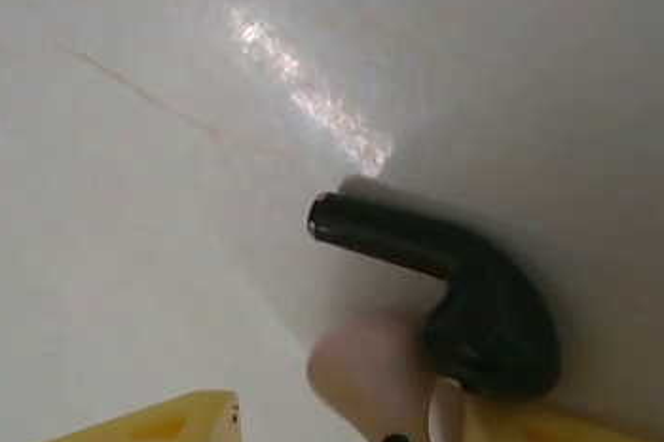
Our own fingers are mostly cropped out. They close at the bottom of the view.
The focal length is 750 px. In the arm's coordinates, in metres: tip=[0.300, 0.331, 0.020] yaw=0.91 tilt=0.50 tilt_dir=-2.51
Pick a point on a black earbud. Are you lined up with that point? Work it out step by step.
Black earbud: at (486, 338)
Where the gripper would land: (352, 425)
Offset right in the picture ~ 0.018 m
Offset up in the picture ~ 0.021 m
Picture right, in the arm's axes = (cos(yaw), sin(yaw)) = (cos(0.91), sin(0.91)) = (0.614, 0.790)
Picture up, in the arm's axes = (-sin(yaw), cos(yaw)) = (-0.790, 0.614)
Move = offset right * picture right + offset up * picture up = 0.018 * (0.614, 0.790) + 0.021 * (-0.790, 0.614) = (-0.006, 0.027) m
New position = tip + move = (0.300, 0.331) + (-0.006, 0.027) = (0.294, 0.358) m
Distance to move = sqrt((-0.006)**2 + 0.027**2) = 0.028 m
Lined up (within 0.02 m)? 0.028 >= 0.02, so no
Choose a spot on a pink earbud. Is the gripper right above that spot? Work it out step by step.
Pink earbud: at (368, 368)
Where the gripper would land: (352, 425)
Offset right in the picture ~ 0.003 m
Offset up in the picture ~ 0.010 m
Picture right, in the arm's axes = (cos(yaw), sin(yaw)) = (cos(0.91), sin(0.91)) = (0.614, 0.790)
Picture up, in the arm's axes = (-sin(yaw), cos(yaw)) = (-0.790, 0.614)
Move = offset right * picture right + offset up * picture up = 0.003 * (0.614, 0.790) + 0.010 * (-0.790, 0.614) = (-0.006, 0.009) m
New position = tip + move = (0.300, 0.331) + (-0.006, 0.009) = (0.294, 0.340) m
Distance to move = sqrt((-0.006)**2 + 0.009**2) = 0.011 m
Lined up (within 0.02 m)? 0.011 < 0.02, so yes
